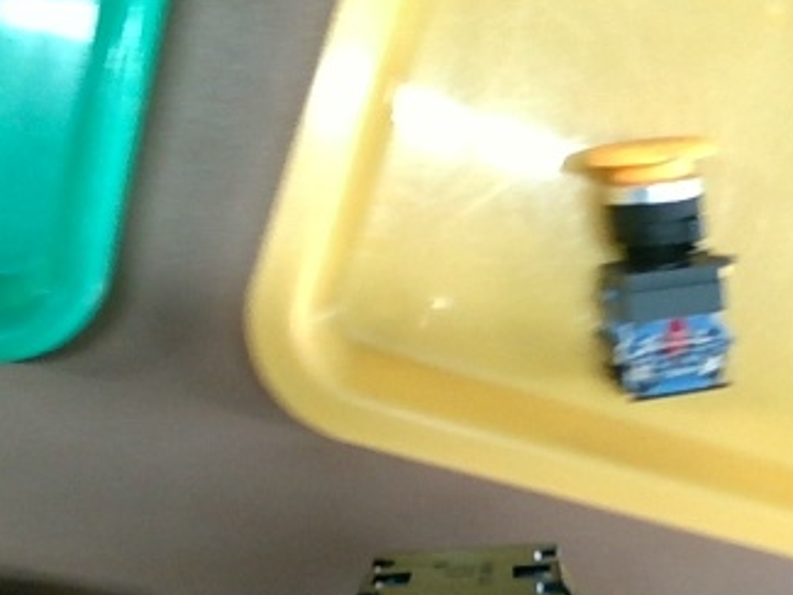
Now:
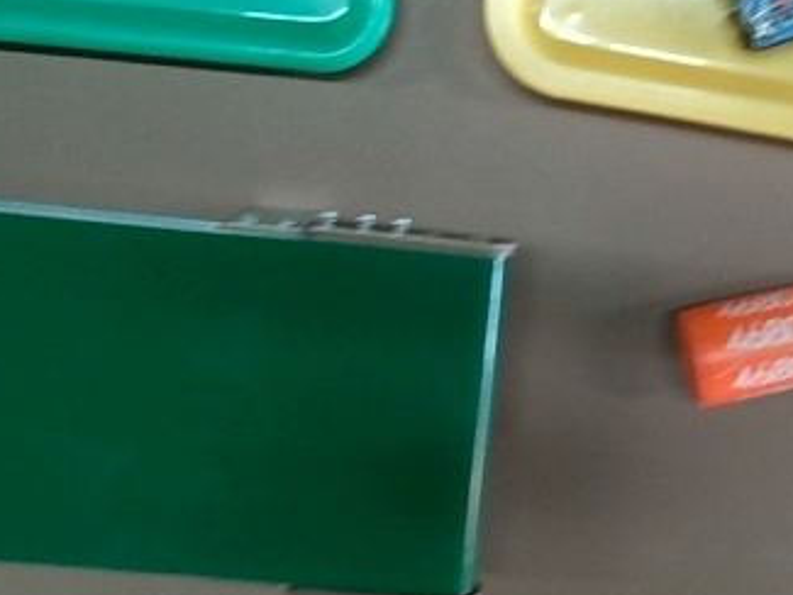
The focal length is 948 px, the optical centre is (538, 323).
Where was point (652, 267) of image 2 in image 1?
out of view
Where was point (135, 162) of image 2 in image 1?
out of view
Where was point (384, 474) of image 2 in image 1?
out of view
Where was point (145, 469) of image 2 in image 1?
out of view
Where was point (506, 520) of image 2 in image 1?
out of view
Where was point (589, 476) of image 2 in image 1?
out of view
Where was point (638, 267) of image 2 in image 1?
out of view
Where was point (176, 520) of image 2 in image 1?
out of view
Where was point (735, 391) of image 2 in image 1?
out of view
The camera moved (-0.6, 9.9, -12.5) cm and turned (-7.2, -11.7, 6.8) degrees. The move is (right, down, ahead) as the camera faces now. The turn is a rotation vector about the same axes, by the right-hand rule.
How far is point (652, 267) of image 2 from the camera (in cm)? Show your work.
Same point in image 1: out of view, so can't triangulate
Depth ≈ 45.0 cm
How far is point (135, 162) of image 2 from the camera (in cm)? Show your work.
Same point in image 1: out of view, so can't triangulate
Depth ≈ 42.8 cm
